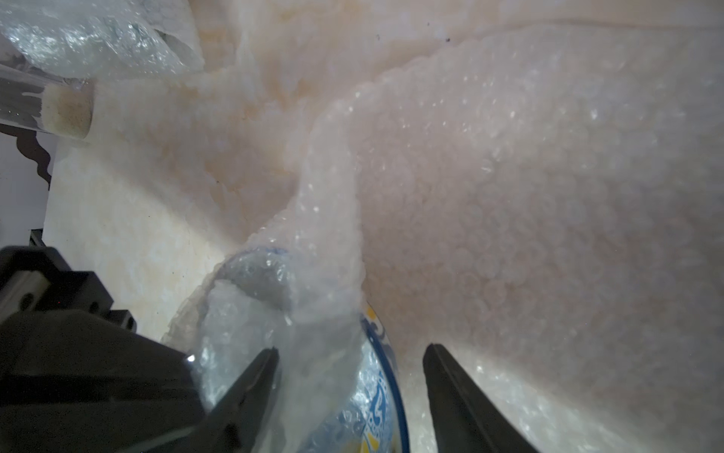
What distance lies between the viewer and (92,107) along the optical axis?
14.32 inches

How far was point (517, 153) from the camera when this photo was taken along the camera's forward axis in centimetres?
11.8

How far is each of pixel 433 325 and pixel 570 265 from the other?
6.7 centimetres

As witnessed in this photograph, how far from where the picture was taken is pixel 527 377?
0.12 meters

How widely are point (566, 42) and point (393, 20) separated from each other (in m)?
0.09

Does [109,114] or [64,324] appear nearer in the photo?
[64,324]

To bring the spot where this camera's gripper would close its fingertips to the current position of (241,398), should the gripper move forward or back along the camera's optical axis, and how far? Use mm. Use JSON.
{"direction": "back", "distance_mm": 26}

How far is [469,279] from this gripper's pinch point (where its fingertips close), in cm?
7.0

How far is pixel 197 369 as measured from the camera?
0.10m

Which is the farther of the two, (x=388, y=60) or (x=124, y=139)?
(x=124, y=139)

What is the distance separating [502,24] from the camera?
0.12 m

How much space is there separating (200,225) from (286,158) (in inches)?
4.48

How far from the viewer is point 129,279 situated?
29.4cm

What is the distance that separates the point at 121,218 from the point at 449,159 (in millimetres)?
379

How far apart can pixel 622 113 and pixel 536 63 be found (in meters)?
0.04

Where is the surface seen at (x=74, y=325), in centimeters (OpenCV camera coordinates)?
(-9.5, 3.4, 8.6)

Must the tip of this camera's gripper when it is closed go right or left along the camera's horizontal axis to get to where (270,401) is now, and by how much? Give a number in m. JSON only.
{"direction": "left", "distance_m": 0.029}

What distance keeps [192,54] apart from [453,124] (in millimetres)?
213

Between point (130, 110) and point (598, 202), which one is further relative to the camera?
point (130, 110)

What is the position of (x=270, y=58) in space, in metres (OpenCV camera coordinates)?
(-0.065, -0.117, 0.198)

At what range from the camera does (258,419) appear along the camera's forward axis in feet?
0.25

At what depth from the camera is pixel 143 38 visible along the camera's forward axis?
201 mm

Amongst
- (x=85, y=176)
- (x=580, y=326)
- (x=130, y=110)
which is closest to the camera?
(x=580, y=326)

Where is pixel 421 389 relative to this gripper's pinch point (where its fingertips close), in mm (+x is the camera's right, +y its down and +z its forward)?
(36, 35, 42)

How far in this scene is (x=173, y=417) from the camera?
8.9 centimetres

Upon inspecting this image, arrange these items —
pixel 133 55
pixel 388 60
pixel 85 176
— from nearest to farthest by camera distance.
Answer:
pixel 388 60
pixel 133 55
pixel 85 176

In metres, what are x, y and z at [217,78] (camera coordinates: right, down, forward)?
(-0.122, -0.118, 0.228)
